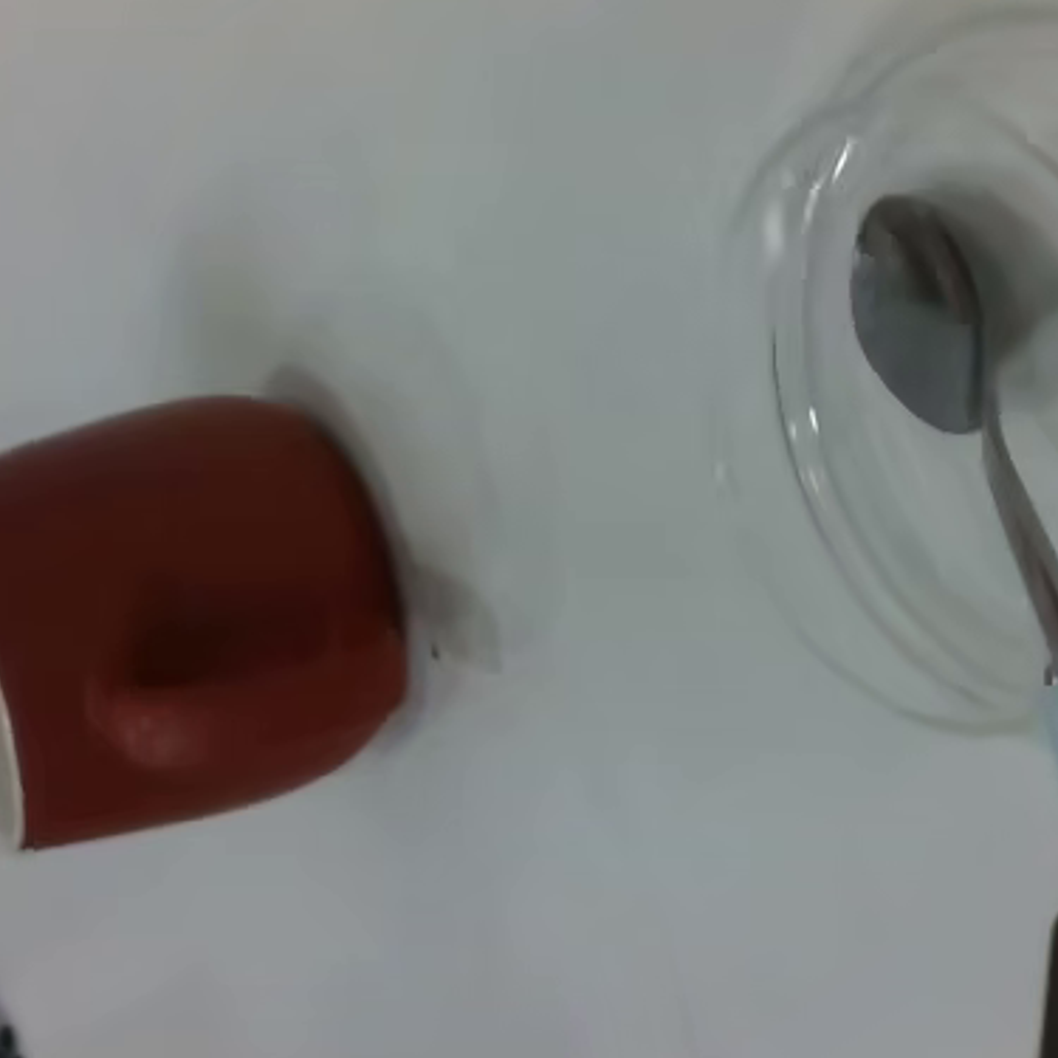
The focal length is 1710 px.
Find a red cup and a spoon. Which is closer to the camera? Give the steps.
Red cup: at (176, 599), depth ≈ 34.4 cm
Spoon: at (904, 308), depth ≈ 20.9 cm
Comparison: 20.9 < 34.4
Closer to the camera: spoon
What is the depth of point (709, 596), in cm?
28.0
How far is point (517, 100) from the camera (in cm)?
28.8
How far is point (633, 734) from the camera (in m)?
0.311
